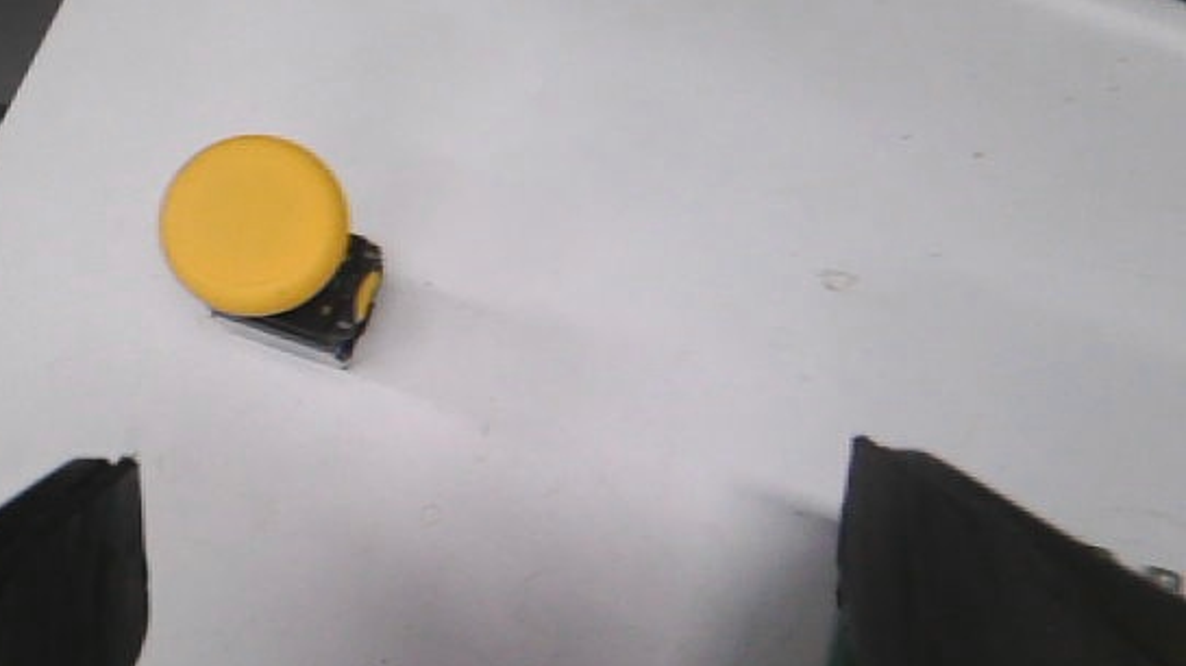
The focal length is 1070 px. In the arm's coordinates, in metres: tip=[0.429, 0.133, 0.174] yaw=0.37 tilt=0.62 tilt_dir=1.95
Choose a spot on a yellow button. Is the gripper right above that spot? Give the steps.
Yellow button: at (255, 212)
Going straight down, the gripper lands at: (468, 579)
Error right in the picture ≈ -0.045 m
Error up in the picture ≈ 0.069 m
Picture right, in the arm's axes = (cos(yaw), sin(yaw)) = (cos(0.37), sin(0.37)) = (0.932, 0.362)
Picture up, in the arm's axes = (-sin(yaw), cos(yaw)) = (-0.362, 0.932)
Move = error right × picture right + error up × picture up = -0.045 × (0.932, 0.362) + 0.069 × (-0.362, 0.932) = (-0.067, 0.048) m
Goal = tip + move = (0.429, 0.133) + (-0.067, 0.048) = (0.362, 0.181) m
Distance to move = √((-0.067)² + 0.048²) = 0.082 m
Lined up (within 0.02 m)? 0.082 ≥ 0.02, so no
